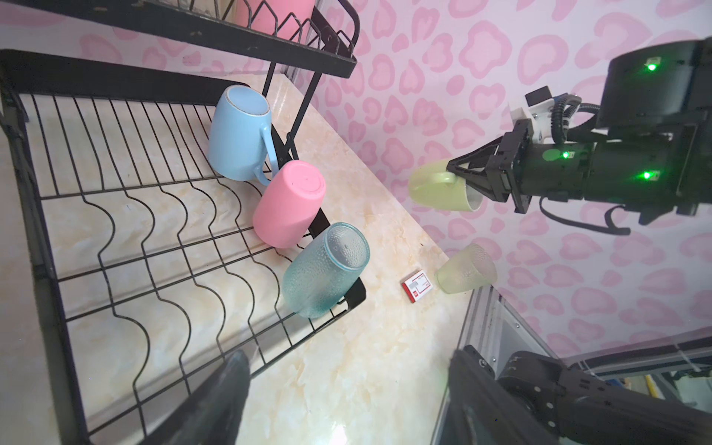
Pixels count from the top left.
Teleop check — nudging the hand 200 millimeters forward, would it still be short of the pale green mug?
a) No b) Yes
Answer:
b
Align with the red-and-white card: left or right?
a) left b) right
Answer:
b
How far do I shift left or right to line up with the pale green mug?
a) left by 135 millimeters b) right by 135 millimeters
Answer:
b
What is the depth gap between the gripper fingertips and the red-and-white card, along the approach direction only?
a) 1426 millimeters b) 2998 millimeters c) 678 millimeters d) 322 millimeters
Answer:
d
